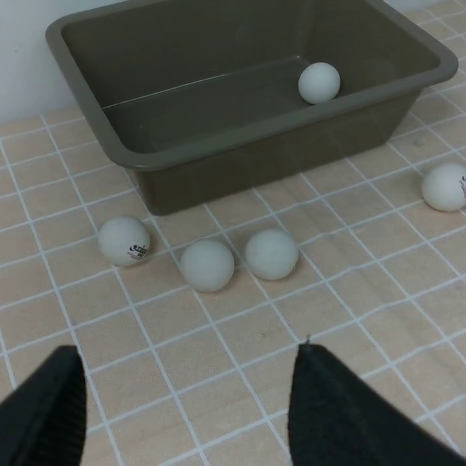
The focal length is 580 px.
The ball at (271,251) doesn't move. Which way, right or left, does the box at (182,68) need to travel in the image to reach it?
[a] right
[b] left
[a] right
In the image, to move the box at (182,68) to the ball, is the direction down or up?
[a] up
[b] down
[b] down
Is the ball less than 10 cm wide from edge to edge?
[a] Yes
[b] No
[a] Yes
